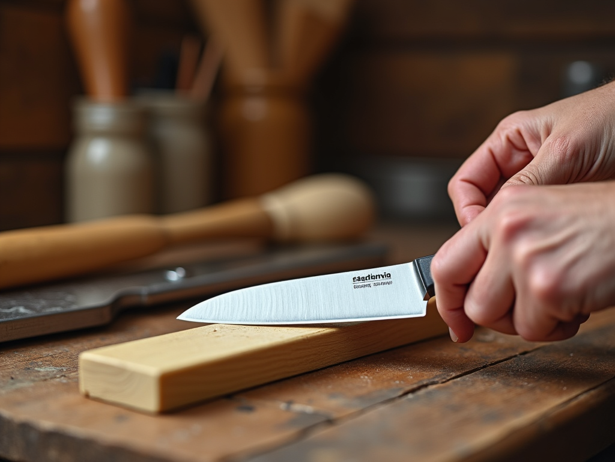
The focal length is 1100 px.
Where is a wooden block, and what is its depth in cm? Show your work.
Pixel: (232, 357)
Edge pixels: (81, 382), (444, 326)
Size in the image = sqrt((444 - 81)^2 + (382 - 326)^2) = 367 px
Physical size: about 16.8 cm
Distance from the camera = focal length * physical size / size in the image = 1100 * 16.8 / 367 = 50.4 cm
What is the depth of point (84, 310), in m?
0.597
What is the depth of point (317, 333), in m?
0.531
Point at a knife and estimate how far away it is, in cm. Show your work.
Pixel: (325, 298)
Edge pixels: (177, 317), (432, 286)
Size in the image = sqrt((432 - 177)^2 + (317 - 286)^2) = 257 px
Physical size: about 12.7 cm
Distance from the camera = focal length * physical size / size in the image = 1100 * 12.7 / 257 = 54.4 cm
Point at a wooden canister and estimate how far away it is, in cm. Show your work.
Pixel: (263, 136)
Edge pixels: (254, 195), (271, 81)
Size in the image = sqrt((271 - 254)^2 + (195 - 81)^2) = 115 px
Physical size: about 9.7 cm
Distance from the camera = focal length * physical size / size in the image = 1100 * 9.7 / 115 = 92.8 cm
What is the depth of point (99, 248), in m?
0.671
